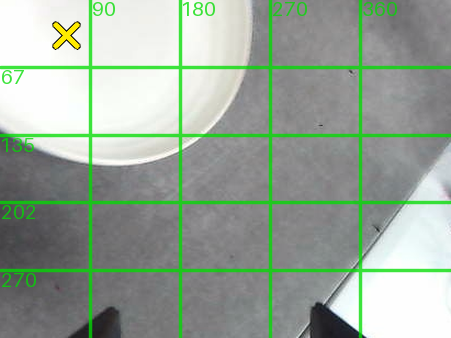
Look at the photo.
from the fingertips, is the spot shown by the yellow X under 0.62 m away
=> yes
